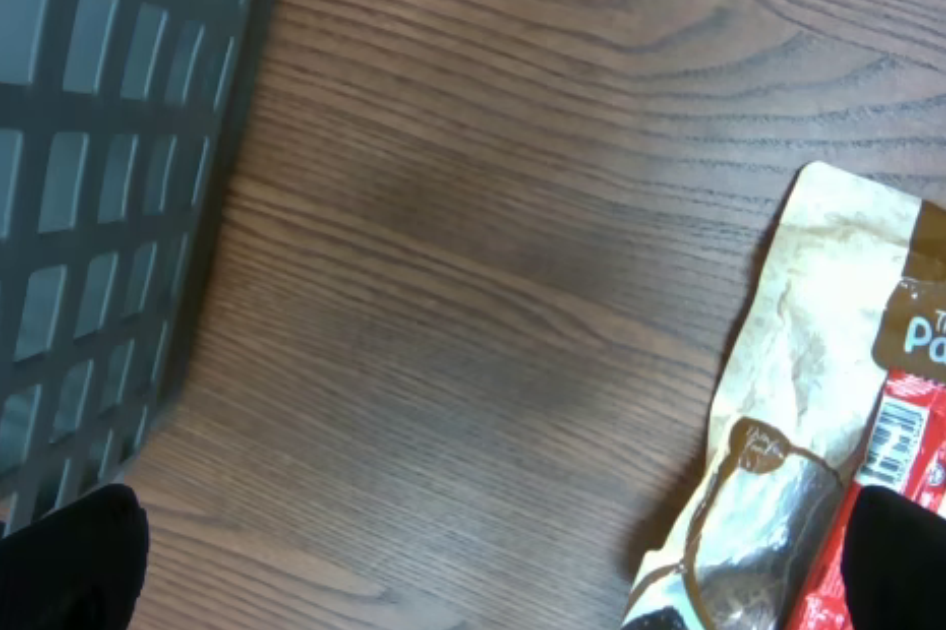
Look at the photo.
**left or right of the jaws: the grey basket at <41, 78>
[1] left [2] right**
1

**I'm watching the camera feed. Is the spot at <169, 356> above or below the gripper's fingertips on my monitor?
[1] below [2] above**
2

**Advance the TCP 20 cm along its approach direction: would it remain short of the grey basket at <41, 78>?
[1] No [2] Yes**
1

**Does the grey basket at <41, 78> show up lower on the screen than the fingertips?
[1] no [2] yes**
1

